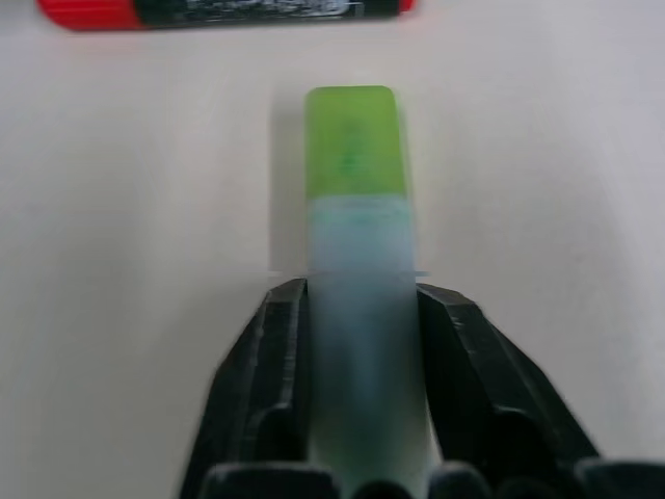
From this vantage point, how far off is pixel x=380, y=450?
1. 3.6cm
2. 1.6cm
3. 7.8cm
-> 3. 7.8cm
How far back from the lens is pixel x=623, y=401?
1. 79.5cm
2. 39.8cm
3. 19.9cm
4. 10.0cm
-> 4. 10.0cm
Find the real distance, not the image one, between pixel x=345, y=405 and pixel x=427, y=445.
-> 1.7cm.
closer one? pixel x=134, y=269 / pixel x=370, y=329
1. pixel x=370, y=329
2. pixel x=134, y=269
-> 1. pixel x=370, y=329
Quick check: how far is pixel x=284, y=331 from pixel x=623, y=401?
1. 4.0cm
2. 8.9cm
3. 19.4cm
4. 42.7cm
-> 2. 8.9cm
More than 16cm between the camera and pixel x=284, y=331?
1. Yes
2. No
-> 2. No
